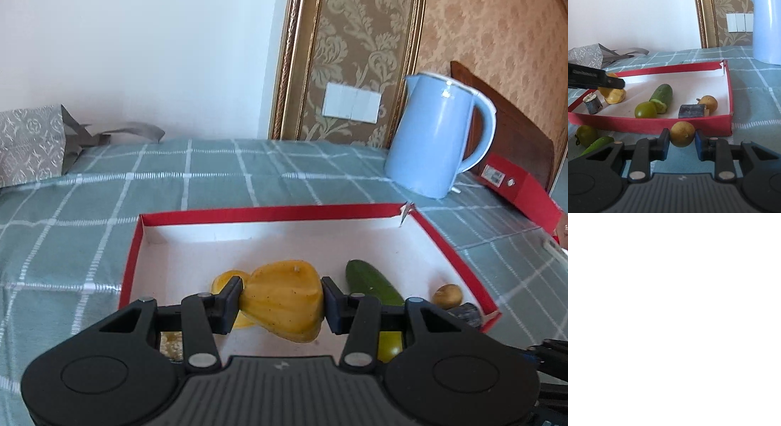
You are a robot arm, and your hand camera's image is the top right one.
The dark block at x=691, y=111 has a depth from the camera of 18.9 centimeters.
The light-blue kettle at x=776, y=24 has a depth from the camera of 33.2 centimeters.
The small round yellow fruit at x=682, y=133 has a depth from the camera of 12.8 centimeters.
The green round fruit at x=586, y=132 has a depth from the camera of 19.2 centimeters.
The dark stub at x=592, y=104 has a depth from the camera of 27.3 centimeters.
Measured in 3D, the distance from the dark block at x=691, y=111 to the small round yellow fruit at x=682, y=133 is 6.3 centimeters.
